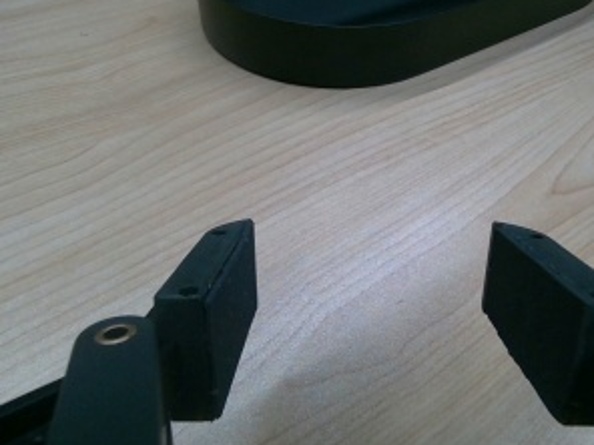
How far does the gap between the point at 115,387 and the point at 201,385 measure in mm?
18

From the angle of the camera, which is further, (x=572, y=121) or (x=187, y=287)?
(x=572, y=121)

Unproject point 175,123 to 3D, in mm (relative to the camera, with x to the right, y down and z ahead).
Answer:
(-53, -44, 198)

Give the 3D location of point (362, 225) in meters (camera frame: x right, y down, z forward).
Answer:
(0.024, 0.001, 0.159)

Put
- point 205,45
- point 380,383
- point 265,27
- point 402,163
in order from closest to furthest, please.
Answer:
point 380,383 < point 402,163 < point 265,27 < point 205,45

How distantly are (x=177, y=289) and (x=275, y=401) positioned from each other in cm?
6.3

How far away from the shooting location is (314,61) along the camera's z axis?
8.02 inches

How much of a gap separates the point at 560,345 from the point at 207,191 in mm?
132

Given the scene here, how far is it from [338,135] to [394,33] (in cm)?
5.7

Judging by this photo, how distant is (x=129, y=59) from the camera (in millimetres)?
232

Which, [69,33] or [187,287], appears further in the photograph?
[69,33]

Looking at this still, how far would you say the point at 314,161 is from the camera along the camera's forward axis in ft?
0.593

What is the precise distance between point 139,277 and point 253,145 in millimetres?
73

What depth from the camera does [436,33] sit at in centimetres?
20.9

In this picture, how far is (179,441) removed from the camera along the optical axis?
0.373 ft

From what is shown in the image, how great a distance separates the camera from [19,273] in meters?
0.149

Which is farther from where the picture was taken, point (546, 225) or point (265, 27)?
point (265, 27)

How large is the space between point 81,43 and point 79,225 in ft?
0.433

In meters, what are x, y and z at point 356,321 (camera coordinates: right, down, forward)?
(0.019, 0.031, 0.134)

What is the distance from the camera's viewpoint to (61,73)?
0.225m

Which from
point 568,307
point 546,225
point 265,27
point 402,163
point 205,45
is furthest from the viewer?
point 205,45

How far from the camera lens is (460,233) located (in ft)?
0.509

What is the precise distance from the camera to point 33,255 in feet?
0.502
